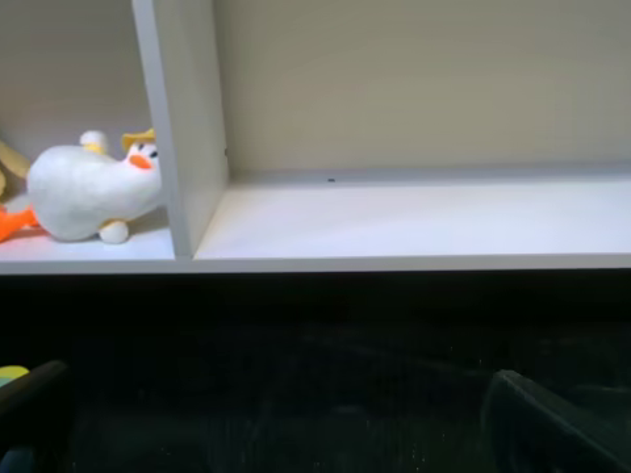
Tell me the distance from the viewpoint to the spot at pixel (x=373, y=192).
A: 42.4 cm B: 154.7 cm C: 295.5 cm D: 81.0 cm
A
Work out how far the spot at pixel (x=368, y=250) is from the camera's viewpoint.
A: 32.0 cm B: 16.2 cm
A
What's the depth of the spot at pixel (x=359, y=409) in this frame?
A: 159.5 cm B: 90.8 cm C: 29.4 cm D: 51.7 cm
C
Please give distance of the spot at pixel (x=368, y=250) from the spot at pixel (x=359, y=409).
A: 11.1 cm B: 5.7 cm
A
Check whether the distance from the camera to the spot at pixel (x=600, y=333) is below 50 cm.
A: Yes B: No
A
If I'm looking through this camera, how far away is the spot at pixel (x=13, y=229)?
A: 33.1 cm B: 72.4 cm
A
